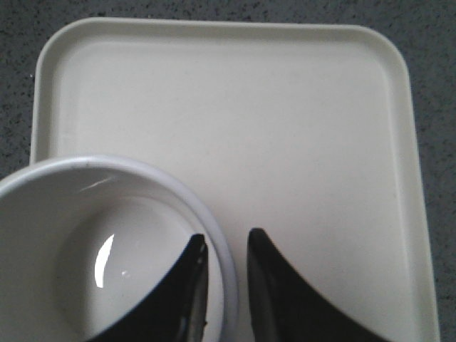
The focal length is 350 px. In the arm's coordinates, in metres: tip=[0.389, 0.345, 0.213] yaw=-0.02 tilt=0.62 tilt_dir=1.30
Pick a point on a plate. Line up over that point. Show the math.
Plate: at (285, 107)
Where the gripper would land: (234, 259)
Error right in the picture: about 0.049 m
Error up in the picture: about 0.089 m
Picture right, in the arm's axes = (cos(yaw), sin(yaw)) = (cos(-0.02), sin(-0.02)) = (1.000, -0.020)
Picture up, in the arm's axes = (-sin(yaw), cos(yaw)) = (0.020, 1.000)
Move = error right * picture right + error up * picture up = 0.049 * (1.000, -0.020) + 0.089 * (0.020, 1.000) = (0.051, 0.088) m
New position = tip + move = (0.389, 0.345) + (0.051, 0.088) = (0.440, 0.433) m
Distance to move = sqrt(0.051^2 + 0.088^2) = 0.102 m
Lined up to begin with (within 0.02 m)? 0.102 >= 0.02, so no
